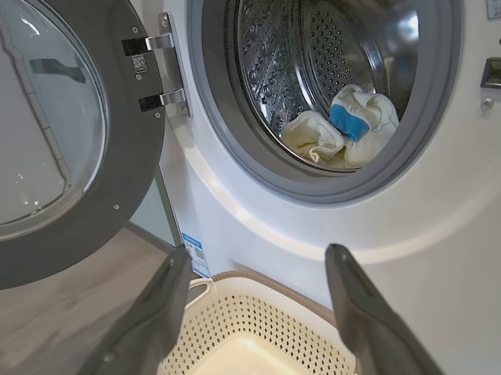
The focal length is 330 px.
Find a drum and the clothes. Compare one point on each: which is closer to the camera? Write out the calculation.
Drum: pixel (301, 41), depth: about 63.1 cm
Clothes: pixel (348, 131), depth: about 51.1 cm
Comparison: 51.1 < 63.1
Answer: clothes
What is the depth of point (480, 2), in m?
0.215
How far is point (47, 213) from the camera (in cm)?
43.7
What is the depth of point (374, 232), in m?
0.374
